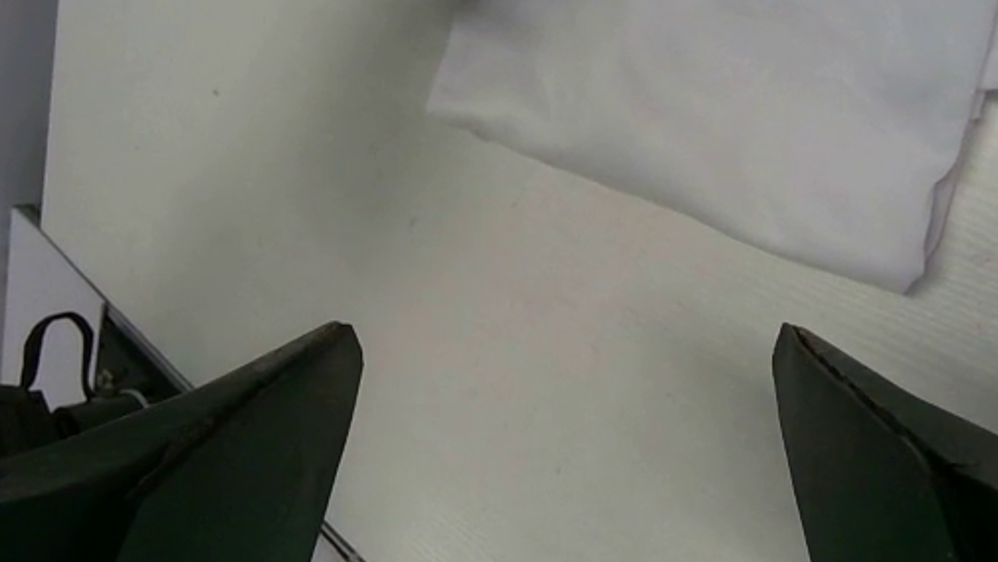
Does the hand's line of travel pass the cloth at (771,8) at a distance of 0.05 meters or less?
No.
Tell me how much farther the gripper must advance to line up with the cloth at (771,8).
16.3 centimeters.
